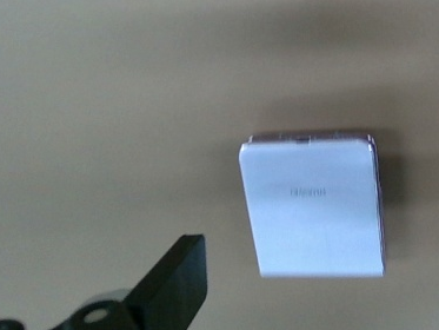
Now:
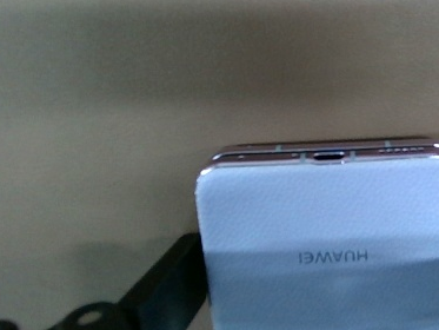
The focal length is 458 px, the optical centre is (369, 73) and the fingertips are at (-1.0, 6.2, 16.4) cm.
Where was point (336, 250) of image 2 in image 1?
[309, 188]
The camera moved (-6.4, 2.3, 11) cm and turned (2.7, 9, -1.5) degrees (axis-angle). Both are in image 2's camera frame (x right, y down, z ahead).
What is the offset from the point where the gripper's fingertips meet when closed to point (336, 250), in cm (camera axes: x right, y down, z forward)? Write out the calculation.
In image 1: (309, 188)
Lens distortion: small
With the camera's turn undone = (309, 188) rotated by (-2.7, -9, 1.5) degrees = (229, 213)
Parallax in x = 229 − 336 = -107 px
Pixels from centre = 229 − 369 = -140 px
Depth = (focal length × move right − pixels from centre × move ahead) ÷ parallax = (458 × (-6.4) − (-140) × 11) ÷ (-107) = (-2931.2 − (-1540)) ÷ (-107) = -1391.2 ÷ (-107) = 13.0 cm
Right of the camera = (x − centre x) × depth ÷ focal length = (336 − 369) × 13.0 ÷ 458 = -0.9 cm
Down from the camera = (y − centre y) × depth ÷ focal length = (250 − 73) × 13.0 ÷ 458 = 5.0 cm
Offset = (right, down, depth) − fingertips = (-0.9, 5.0, 13.0) − (-1.0, 6.2, 16.4) = (0.1, -1.2, -3.4) cm
Between the fingers? maybe
